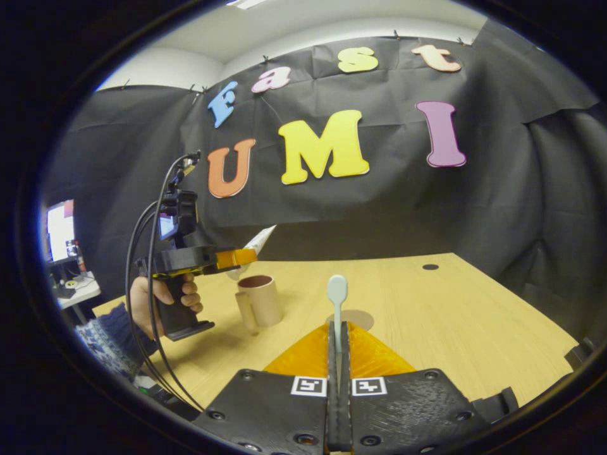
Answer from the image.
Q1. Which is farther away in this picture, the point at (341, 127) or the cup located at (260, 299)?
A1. The point at (341, 127).

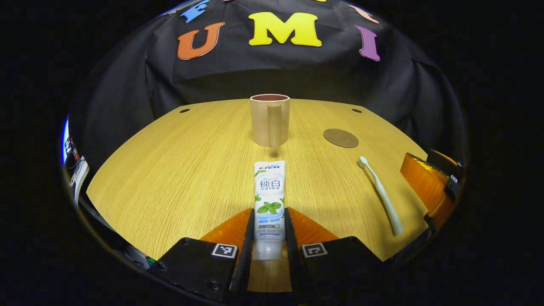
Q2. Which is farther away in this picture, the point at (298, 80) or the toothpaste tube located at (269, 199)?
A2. The point at (298, 80).

